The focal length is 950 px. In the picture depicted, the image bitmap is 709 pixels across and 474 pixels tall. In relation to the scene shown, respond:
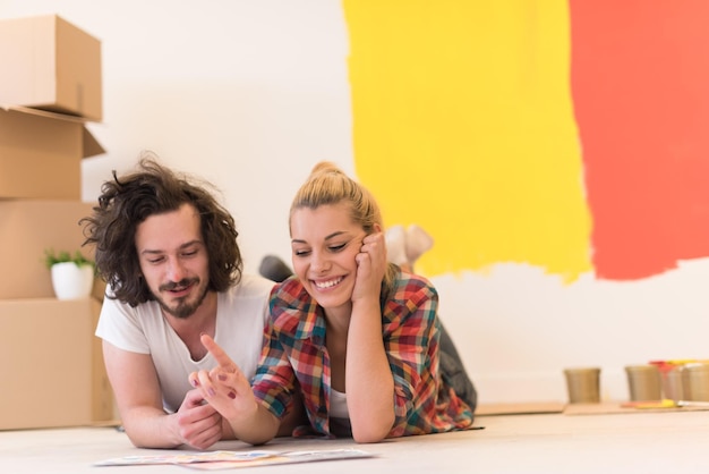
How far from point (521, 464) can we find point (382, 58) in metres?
2.30

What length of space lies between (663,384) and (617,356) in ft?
2.08

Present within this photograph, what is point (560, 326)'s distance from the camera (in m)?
3.26

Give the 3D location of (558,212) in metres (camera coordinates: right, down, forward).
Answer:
(0.71, -0.08, 3.27)

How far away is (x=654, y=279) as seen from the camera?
3.18 meters

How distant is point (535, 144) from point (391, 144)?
50 centimetres

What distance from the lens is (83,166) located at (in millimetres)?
3510

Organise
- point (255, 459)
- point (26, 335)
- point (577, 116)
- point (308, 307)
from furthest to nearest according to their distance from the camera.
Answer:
point (577, 116) → point (26, 335) → point (308, 307) → point (255, 459)

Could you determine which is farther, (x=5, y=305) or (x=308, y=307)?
(x=5, y=305)

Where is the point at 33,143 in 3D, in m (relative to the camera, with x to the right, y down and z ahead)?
(-0.98, -0.29, 2.90)

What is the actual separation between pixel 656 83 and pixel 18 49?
2.07 meters

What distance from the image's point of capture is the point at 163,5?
3.55 meters

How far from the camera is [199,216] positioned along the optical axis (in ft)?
6.03

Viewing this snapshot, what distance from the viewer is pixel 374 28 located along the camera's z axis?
11.2ft

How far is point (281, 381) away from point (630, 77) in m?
1.97

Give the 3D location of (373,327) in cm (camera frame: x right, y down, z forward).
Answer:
(3, 16, 167)

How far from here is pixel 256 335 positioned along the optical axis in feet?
6.26

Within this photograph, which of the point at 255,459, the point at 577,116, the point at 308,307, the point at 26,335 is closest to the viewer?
the point at 255,459

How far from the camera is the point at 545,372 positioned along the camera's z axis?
3.25m

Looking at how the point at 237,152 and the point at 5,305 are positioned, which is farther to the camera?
the point at 237,152

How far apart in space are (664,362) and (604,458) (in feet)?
4.41

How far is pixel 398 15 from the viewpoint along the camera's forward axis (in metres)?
3.39
